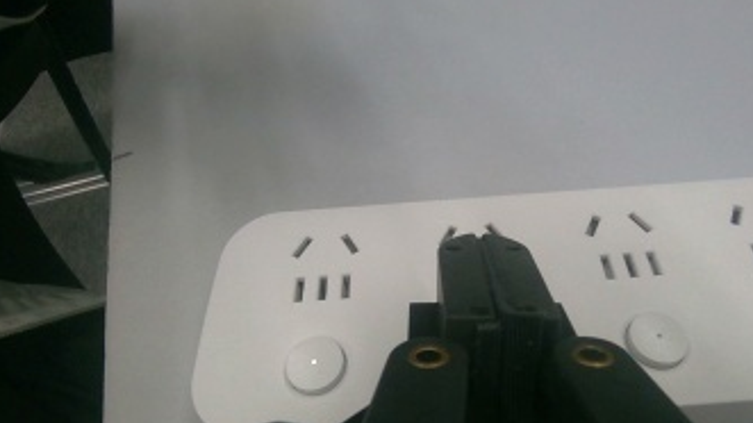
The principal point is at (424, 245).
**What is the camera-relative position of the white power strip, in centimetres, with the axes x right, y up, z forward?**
8.4, -0.8, 13.2

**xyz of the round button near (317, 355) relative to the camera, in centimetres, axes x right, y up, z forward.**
-2.7, -2.7, 12.2

